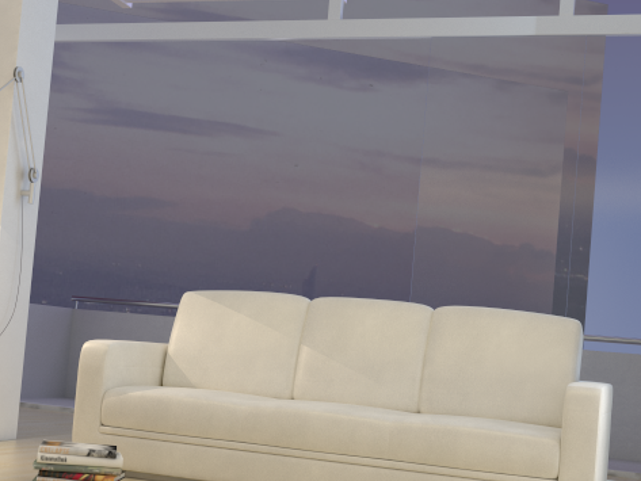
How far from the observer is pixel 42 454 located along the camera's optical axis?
4.39 meters

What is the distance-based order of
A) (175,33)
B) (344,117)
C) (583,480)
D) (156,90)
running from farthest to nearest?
(344,117) > (156,90) > (175,33) > (583,480)

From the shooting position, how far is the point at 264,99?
13.4 meters

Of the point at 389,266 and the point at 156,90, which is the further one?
the point at 389,266

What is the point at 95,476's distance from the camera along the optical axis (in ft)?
14.5

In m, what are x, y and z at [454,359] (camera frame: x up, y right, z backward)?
(-0.52, 0.58, -5.22)

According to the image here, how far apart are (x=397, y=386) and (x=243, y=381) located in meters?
0.71

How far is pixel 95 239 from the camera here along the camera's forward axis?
12.5m

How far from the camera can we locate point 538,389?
5081mm

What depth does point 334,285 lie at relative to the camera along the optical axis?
44.6ft

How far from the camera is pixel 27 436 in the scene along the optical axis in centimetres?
639

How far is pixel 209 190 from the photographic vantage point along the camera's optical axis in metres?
13.1

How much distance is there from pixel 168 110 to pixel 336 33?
4.96 metres

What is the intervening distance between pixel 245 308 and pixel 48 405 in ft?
11.6

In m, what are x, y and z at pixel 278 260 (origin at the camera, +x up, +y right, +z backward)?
(-0.23, -0.47, -13.34)

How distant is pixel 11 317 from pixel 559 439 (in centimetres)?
290

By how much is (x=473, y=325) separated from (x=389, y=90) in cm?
895

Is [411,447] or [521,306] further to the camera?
[521,306]

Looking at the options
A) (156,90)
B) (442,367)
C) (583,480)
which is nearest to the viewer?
(583,480)

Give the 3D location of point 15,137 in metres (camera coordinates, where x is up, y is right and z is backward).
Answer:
(0.52, -1.55, -6.04)

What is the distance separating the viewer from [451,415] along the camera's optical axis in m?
5.16

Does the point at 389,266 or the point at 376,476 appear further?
the point at 389,266

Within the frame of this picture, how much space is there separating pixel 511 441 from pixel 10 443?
269 cm
